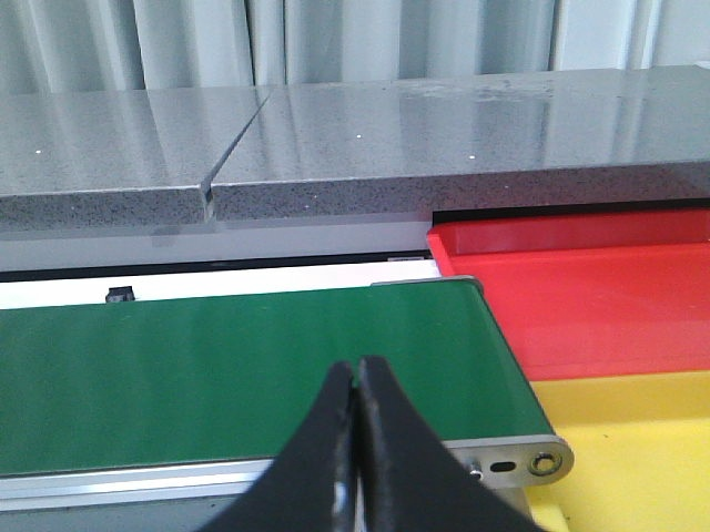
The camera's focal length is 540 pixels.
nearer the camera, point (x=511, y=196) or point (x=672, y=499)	Point (x=672, y=499).
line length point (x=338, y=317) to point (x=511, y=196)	25.2cm.
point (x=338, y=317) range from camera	33.9cm.
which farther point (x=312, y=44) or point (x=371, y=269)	Point (x=312, y=44).
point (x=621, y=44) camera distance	98.6cm.
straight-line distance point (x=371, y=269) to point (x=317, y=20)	64.3cm.
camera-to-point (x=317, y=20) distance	99.6cm.
